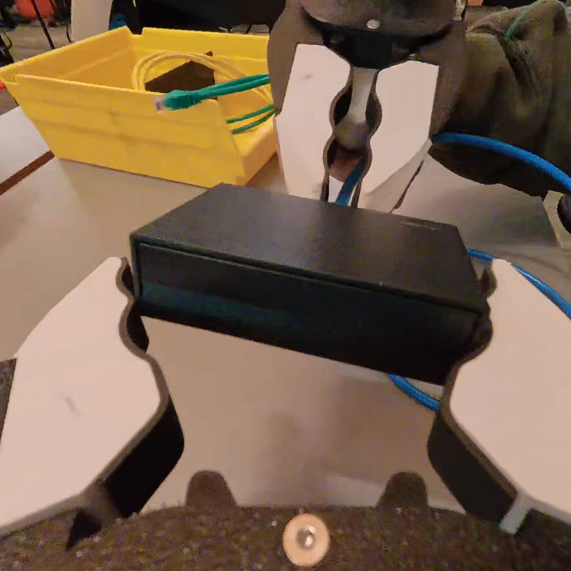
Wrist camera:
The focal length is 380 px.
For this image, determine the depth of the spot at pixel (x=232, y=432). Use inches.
Depth: 9.1 inches.
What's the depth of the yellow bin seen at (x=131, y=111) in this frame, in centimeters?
The yellow bin seen at (x=131, y=111) sits about 38.8 centimeters away.
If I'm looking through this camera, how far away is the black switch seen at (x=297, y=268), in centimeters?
That's 8.7 centimeters.
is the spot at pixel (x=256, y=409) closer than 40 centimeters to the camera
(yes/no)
yes
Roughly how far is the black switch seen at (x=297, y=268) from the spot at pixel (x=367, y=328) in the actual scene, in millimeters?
Around 22 millimeters, point to point.
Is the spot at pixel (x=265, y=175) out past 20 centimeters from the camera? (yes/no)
yes
